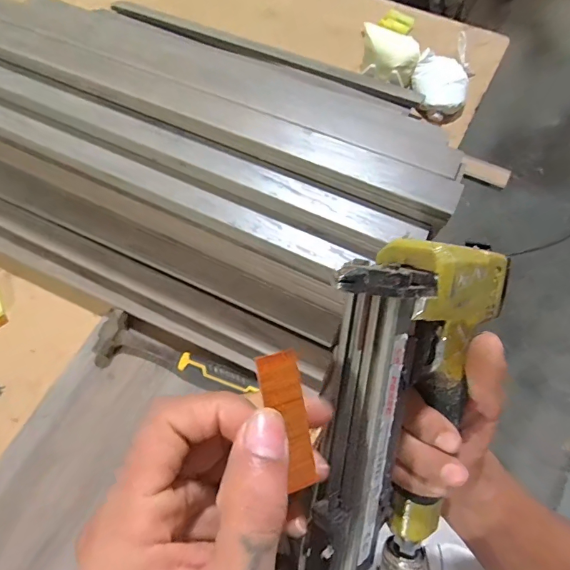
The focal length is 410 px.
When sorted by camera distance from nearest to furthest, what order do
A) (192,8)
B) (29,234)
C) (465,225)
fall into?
(29,234) < (192,8) < (465,225)

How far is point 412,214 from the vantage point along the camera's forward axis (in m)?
0.432

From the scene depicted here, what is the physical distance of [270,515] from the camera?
0.128 meters

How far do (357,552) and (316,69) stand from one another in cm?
85.2

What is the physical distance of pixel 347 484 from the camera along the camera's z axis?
0.572 ft

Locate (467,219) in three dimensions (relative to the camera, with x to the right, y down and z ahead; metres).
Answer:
(0.860, -0.307, 1.922)

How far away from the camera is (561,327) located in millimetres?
1851

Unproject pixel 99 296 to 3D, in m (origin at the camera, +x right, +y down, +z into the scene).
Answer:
(-0.291, 0.018, 0.639)

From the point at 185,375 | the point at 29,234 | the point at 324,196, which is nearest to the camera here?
the point at 324,196

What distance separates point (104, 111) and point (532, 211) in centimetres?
168.9

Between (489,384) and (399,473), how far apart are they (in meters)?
0.068

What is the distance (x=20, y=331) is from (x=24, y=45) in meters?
0.415

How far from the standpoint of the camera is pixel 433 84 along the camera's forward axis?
2.557 ft

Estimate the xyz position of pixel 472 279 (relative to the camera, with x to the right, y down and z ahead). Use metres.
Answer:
(0.088, -0.003, 0.192)

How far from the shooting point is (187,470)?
162mm

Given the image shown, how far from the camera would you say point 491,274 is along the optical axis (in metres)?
0.215

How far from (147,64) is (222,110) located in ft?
0.422

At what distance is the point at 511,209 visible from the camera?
68.13 inches

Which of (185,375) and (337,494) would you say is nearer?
(337,494)

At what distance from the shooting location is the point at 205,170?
48.5 cm

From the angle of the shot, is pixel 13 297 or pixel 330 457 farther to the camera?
pixel 13 297

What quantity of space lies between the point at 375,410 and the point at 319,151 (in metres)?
0.346

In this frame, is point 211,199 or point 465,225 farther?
point 465,225
